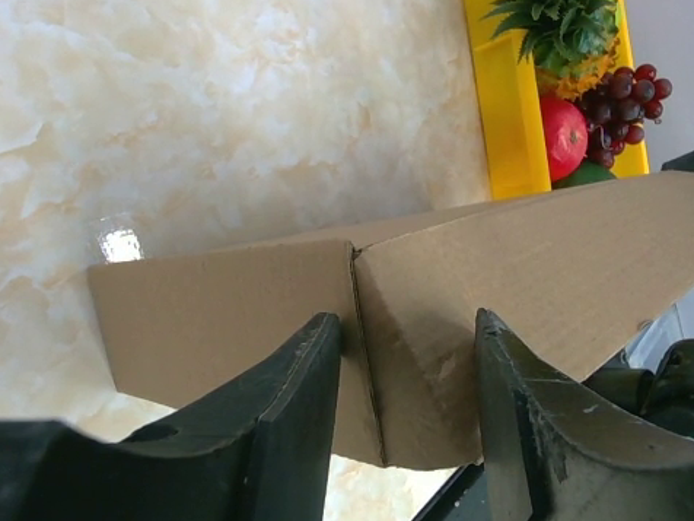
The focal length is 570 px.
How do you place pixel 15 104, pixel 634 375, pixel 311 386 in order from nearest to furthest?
pixel 311 386 → pixel 15 104 → pixel 634 375

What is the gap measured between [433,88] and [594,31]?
0.446 feet

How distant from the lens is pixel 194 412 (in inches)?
3.38

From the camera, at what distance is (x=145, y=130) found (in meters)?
0.304

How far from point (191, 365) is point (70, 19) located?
0.183 metres

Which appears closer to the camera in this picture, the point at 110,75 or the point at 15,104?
the point at 15,104

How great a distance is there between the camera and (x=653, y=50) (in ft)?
2.247

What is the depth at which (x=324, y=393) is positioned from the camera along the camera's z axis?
0.120 m

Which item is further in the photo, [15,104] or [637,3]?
[637,3]

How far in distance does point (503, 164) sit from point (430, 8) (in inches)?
5.77

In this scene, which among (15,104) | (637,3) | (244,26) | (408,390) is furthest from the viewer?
(637,3)

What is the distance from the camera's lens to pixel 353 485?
37.4cm

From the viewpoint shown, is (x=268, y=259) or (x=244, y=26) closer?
(x=268, y=259)

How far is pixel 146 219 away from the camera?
0.301 m

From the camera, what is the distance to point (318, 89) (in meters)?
0.385

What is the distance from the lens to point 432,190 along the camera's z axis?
0.455 meters

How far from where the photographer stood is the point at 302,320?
0.168 m

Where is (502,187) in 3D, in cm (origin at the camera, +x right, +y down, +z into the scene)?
(13.8, -6.5, 49.4)

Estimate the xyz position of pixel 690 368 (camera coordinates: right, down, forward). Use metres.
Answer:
(0.307, 0.097, 0.481)

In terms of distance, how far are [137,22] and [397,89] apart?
0.198m

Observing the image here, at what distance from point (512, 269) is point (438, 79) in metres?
0.338

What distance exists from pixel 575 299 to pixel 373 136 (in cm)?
26.5

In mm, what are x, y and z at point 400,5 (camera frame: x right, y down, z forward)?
(43, -204, 449)
